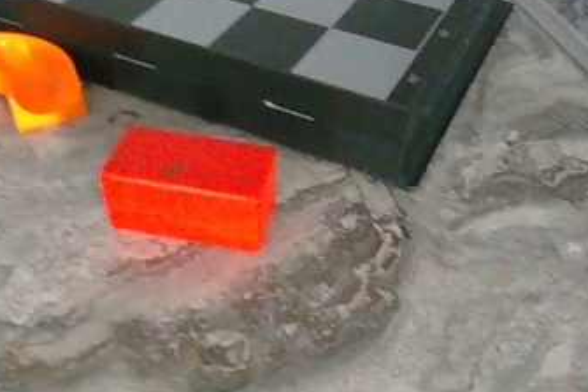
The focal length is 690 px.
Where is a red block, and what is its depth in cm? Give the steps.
Position in the image: (193, 188)
Endpoints: (180, 237), (196, 134)
Apparent span = sqrt((196 - 180)**2 + (237 - 134)**2) = 104 px
Real span ~ 3.9 cm
Depth = focal length * real span / apparent span = 690 * 3.9 / 104 = 25.9 cm
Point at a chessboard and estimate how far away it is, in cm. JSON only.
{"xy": [327, 27], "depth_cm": 30.4}
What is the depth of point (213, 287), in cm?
24.7
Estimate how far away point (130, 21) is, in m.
0.305
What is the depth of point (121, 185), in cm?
25.0
